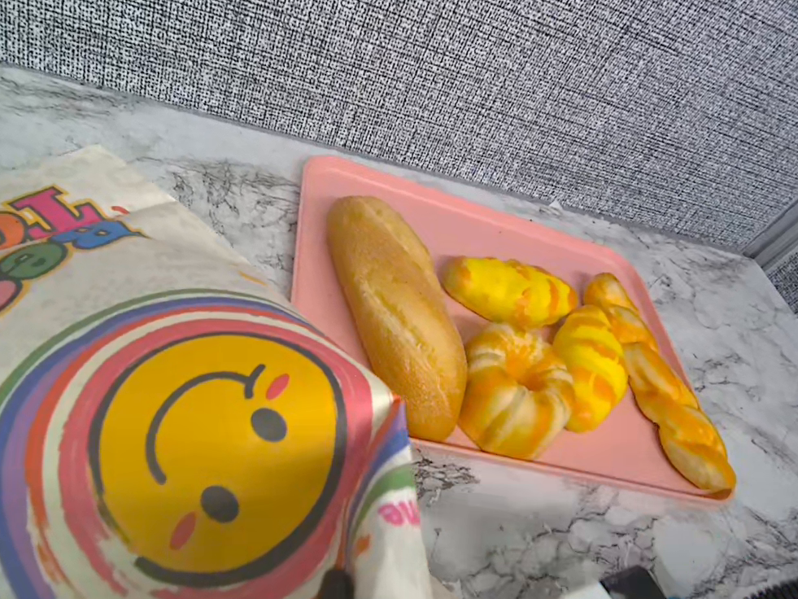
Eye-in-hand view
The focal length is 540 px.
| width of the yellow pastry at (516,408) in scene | 3.1in. |
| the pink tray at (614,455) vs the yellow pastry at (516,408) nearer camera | The yellow pastry. |
